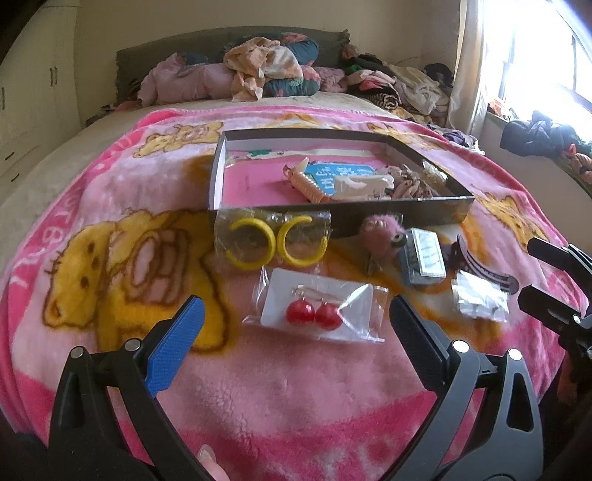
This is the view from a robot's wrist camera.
[request] Camera-wise, the spot at (340, 328) or the spot at (448, 79), which is closer?
[reply] Looks like the spot at (340, 328).
[request] Can you measure the red earring packet at (314, 315) to the spot at (149, 81)?
[reply] ~72.4 inches
[request] Now find how far the spot at (190, 177) is from the spot at (448, 79).
[reply] 90.9 inches
[request] Checking: how far is the red earring packet at (314, 315) from my camera right now?
[reply] 5.0 inches from the camera.
[request] The spot at (190, 177) and the spot at (149, 81): which of them is farther from the lens?
[reply] Looks like the spot at (149, 81).
[request] Depth comparison between the spot at (304, 44) and the spot at (345, 395): which is farther?
[reply] The spot at (304, 44) is more distant.
